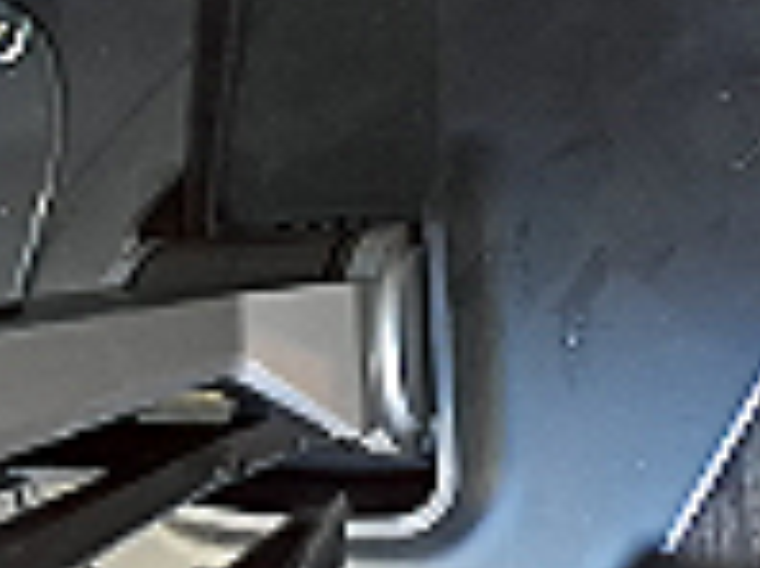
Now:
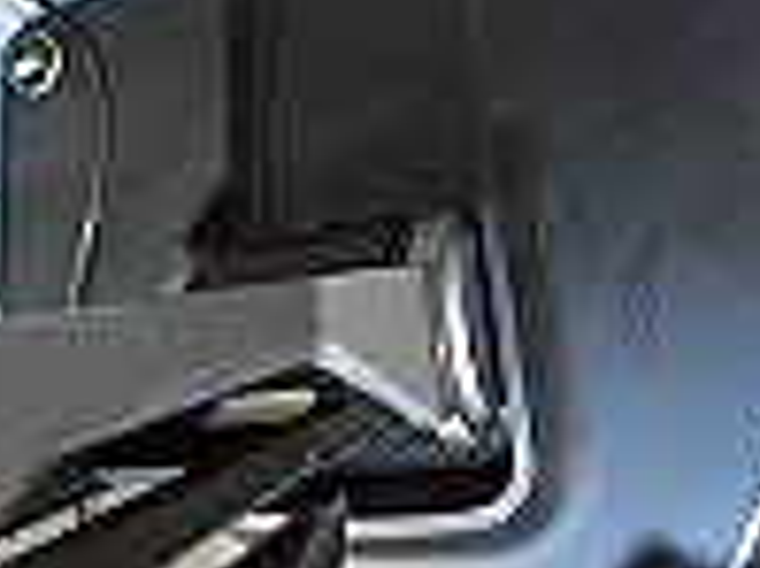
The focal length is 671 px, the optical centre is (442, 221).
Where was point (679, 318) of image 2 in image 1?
[612, 349]
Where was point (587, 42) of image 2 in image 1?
[550, 65]
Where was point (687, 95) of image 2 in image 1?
[641, 129]
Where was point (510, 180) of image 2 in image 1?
[462, 196]
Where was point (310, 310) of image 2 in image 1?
[232, 327]
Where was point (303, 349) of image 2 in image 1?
[220, 366]
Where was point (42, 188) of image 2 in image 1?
[0, 157]
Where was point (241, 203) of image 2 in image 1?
[197, 192]
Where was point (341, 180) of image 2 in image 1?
[299, 177]
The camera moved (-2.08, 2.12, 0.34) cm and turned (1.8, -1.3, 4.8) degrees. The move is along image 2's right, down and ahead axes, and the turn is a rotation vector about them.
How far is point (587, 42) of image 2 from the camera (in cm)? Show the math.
In image 1: (550, 65)
Lens distortion: small
Corrected for the turn = (550, 65) rotated by (-1.8, 1.3, -4.8) degrees = (552, 77)
Shift in x = 552 - 587 = -35 px
Pixels from centre = 552 - 442 = 110 px
Depth = (focal length · move right - pixels from centre · move ahead) / shift = (671 · (-2.08) - 110 · 0.34) / (-35) = (-1395.68 - 37.4) / (-35) = -1433.08 / (-35) = 40.9 cm
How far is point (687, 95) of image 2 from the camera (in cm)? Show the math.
In image 1: (641, 129)
Lens distortion: small
Corrected for the turn = (641, 129) rotated by (-1.8, 1.3, -4.8) degrees = (649, 133)
Shift in x = 649 - 687 = -38 px
Pixels from centre = 649 - 442 = 207 px
Depth = (focal length · move right - pixels from centre · move ahead) / shift = (671 · (-2.08) - 207 · 0.34) / (-38) = (-1395.68 - 70.38) / (-38) = -1466.06 / (-38) = 38.6 cm
